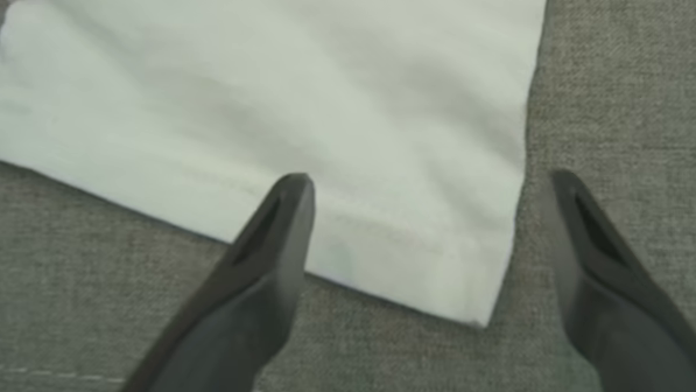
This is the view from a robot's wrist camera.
The vector from the white sleeve at (267, 64) to the spot at (74, 144) has a length of 4.8 centimeters.
Measured from the camera, the farther of the white sleeve at (267, 64) and the spot at (592, 300) is the white sleeve at (267, 64).
The spot at (74, 144) is at a depth of 13.8 centimeters.
